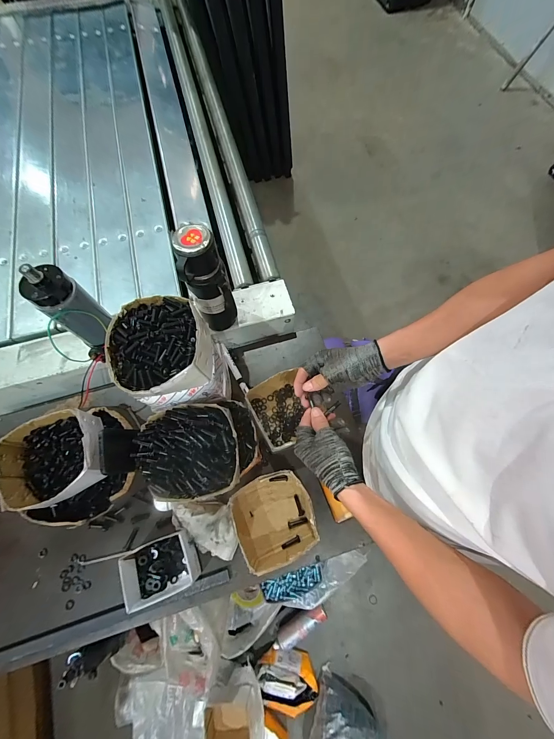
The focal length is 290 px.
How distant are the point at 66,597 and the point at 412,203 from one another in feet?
7.38

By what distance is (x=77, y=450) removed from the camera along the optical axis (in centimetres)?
53.6

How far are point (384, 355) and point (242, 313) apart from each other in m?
0.35

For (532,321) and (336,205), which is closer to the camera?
(532,321)

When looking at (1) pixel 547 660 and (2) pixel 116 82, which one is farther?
(2) pixel 116 82

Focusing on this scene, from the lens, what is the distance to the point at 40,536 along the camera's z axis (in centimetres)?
57.4

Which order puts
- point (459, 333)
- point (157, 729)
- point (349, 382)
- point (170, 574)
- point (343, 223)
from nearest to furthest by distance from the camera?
point (459, 333)
point (349, 382)
point (170, 574)
point (157, 729)
point (343, 223)

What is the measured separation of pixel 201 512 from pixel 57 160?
102.2 centimetres

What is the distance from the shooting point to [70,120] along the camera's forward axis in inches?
34.44

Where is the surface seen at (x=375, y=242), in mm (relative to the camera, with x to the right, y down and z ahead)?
(579, -746, 1688)

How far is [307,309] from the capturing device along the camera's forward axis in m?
1.44

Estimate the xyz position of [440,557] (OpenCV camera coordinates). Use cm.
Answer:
(18.3, 21.0, 32.0)

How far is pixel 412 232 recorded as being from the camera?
171.6cm

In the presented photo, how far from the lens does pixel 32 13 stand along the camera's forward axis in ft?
3.43

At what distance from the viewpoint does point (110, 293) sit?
69.7 cm

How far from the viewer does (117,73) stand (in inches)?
36.99

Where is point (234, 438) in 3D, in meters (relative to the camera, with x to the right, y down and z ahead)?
(-0.071, 0.115, 0.478)

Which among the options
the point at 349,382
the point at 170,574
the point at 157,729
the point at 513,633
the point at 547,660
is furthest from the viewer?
the point at 157,729

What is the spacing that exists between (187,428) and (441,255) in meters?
1.87

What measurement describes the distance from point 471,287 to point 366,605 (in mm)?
1176

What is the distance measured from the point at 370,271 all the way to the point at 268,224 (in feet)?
2.12

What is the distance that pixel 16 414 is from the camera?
65.2 centimetres

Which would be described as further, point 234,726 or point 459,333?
point 234,726
